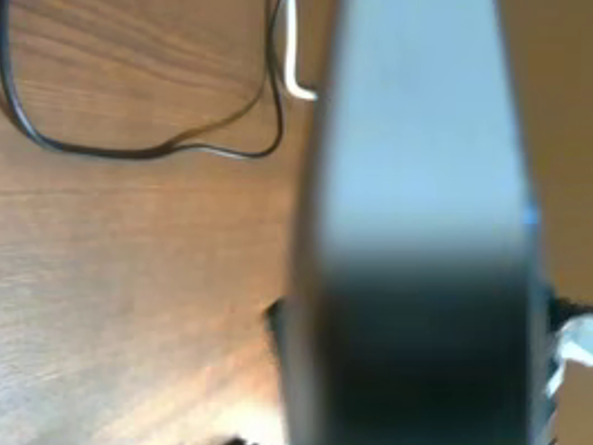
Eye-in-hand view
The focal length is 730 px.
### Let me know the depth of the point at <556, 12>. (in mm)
911 millimetres

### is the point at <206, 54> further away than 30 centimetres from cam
yes

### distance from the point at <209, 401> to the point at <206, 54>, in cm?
29.4 centimetres

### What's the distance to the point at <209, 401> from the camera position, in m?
0.638 metres

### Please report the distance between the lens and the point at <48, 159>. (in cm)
39.7 centimetres

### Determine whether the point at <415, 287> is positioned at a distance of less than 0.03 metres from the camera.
no

